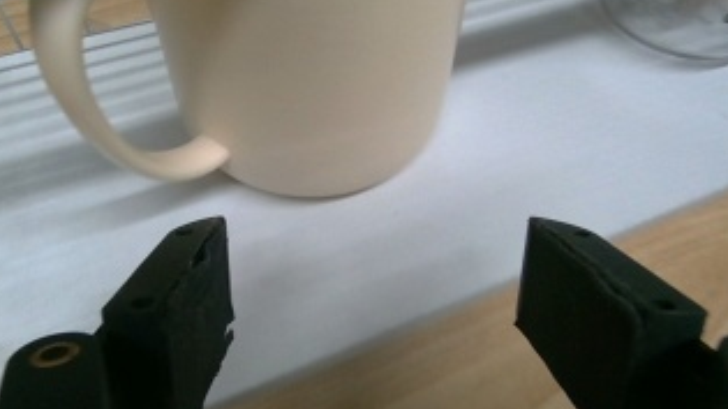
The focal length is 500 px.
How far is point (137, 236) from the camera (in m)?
0.148
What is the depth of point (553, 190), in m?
0.159
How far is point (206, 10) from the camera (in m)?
0.106
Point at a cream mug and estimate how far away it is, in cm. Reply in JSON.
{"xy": [322, 51], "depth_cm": 11.2}
